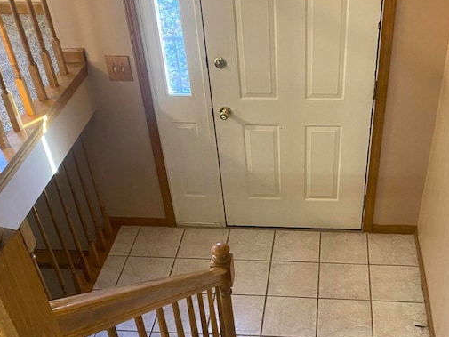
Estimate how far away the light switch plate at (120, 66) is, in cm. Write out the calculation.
Endpoints: (106, 68), (131, 68)
Real size ≈ 13.9 cm
Size in the image = 131 - 106 = 25 px
Focal length ≈ 560 px
Distance from the camera = focal length * real size / size in the image = 560 * 13.9 / 25 = 311.4 cm
